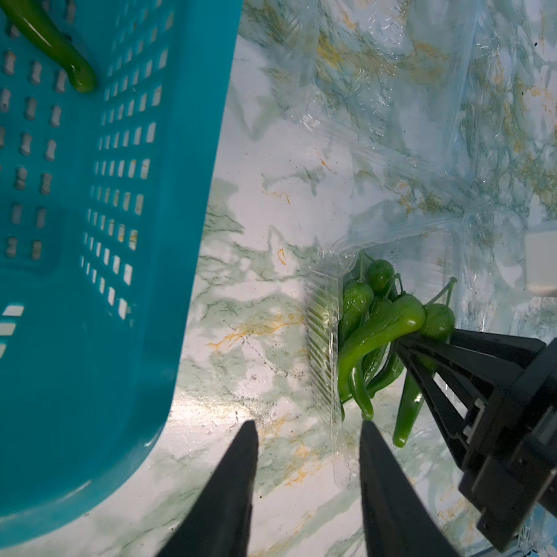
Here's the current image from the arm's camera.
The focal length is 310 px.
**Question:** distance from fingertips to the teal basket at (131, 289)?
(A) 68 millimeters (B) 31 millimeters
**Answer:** A

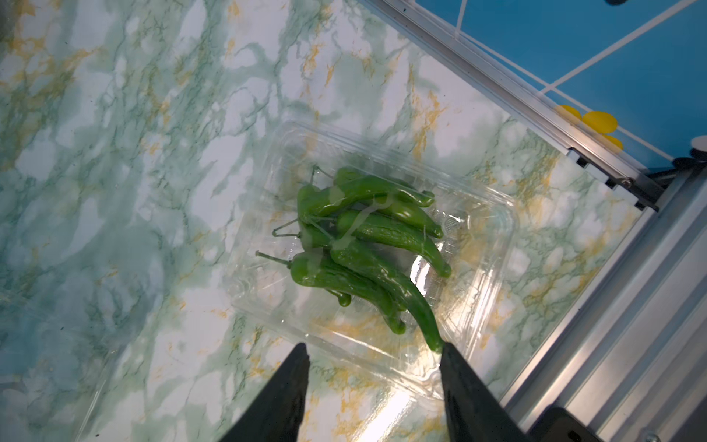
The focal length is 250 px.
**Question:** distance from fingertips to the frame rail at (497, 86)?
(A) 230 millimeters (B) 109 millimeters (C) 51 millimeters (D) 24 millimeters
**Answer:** A

